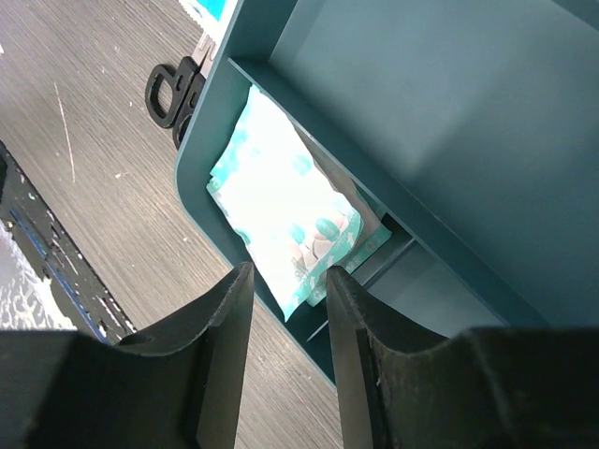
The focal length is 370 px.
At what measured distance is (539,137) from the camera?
117 millimetres

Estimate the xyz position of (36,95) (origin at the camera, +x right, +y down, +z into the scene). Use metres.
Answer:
(-0.219, -0.113, 0.310)

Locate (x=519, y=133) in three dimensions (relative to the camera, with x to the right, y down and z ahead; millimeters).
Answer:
(74, -31, 120)

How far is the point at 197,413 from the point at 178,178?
0.139m

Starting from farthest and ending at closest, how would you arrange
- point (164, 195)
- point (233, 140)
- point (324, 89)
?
1. point (164, 195)
2. point (233, 140)
3. point (324, 89)

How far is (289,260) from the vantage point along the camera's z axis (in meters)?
0.161

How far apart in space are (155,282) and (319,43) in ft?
0.679

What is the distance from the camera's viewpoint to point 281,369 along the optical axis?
0.221 metres

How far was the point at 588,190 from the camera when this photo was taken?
0.113 meters

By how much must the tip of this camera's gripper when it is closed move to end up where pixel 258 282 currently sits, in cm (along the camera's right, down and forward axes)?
(-1.5, 0.7, 2.5)

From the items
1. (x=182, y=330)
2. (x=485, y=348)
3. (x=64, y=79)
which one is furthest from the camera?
(x=64, y=79)

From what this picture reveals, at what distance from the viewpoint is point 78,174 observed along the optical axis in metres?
0.304

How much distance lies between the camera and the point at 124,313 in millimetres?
322

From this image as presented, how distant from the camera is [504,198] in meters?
0.127

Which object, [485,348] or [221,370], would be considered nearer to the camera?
[485,348]

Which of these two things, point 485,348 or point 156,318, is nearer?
point 485,348

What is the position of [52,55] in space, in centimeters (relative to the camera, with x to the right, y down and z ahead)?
(-18.4, -13.2, 27.7)

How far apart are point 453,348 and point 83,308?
0.407m

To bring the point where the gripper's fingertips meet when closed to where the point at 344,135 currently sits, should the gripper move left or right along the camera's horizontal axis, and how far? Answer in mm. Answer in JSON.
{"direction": "right", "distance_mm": 23}

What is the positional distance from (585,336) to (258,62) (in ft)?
0.523

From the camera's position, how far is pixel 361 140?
0.152 metres

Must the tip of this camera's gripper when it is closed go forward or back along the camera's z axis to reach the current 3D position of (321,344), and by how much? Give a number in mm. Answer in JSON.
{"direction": "forward", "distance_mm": 19}

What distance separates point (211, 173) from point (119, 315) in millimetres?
205

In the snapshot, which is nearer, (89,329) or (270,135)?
(270,135)

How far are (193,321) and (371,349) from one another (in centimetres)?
4.2

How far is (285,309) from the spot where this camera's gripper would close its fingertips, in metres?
0.023

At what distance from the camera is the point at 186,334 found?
7.8cm
